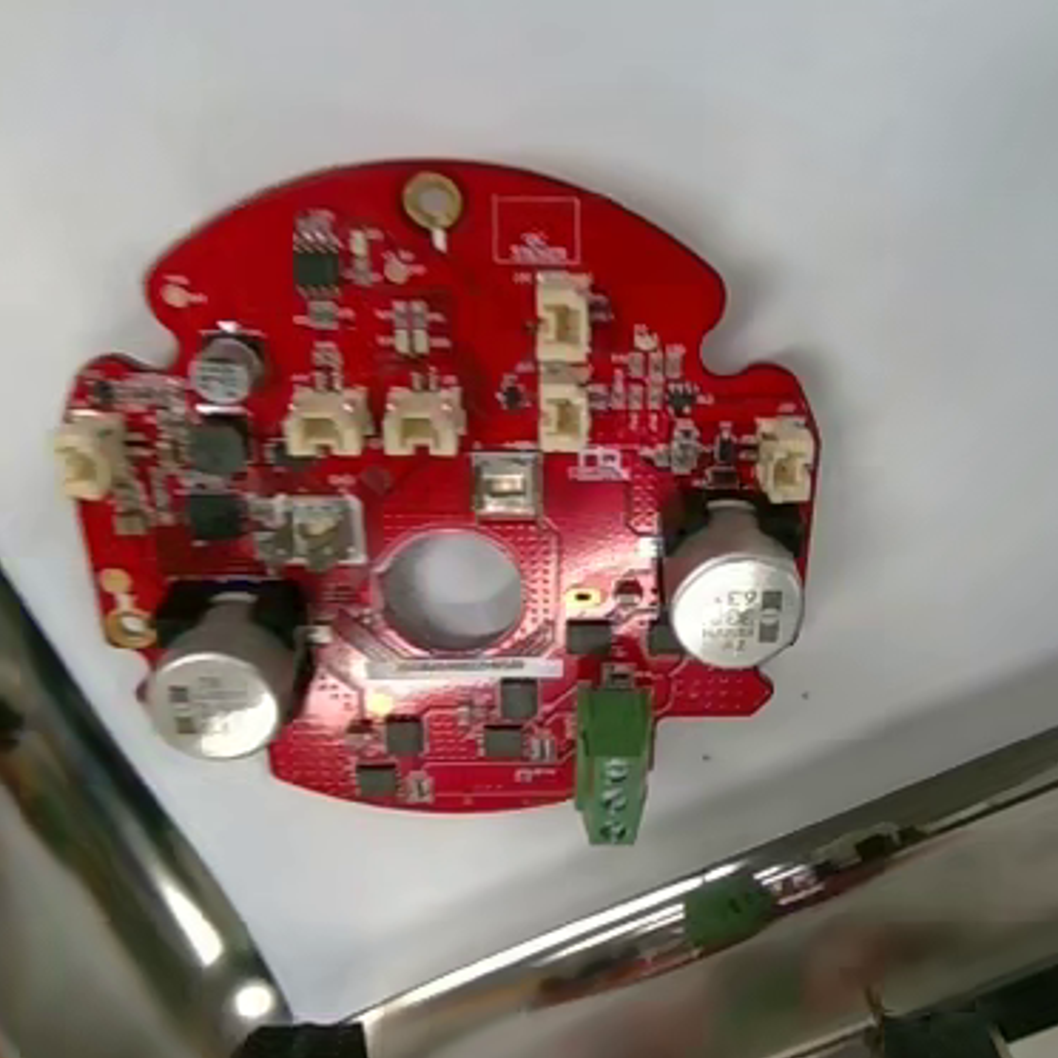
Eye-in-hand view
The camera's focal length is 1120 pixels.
line length the round red circuit board located at (447, 484) to the metal tray located at (829, 871): 8cm
the round red circuit board z distance from camera: 14cm
width of the round red circuit board in scene: 9cm
the metal tray camera distance: 16cm
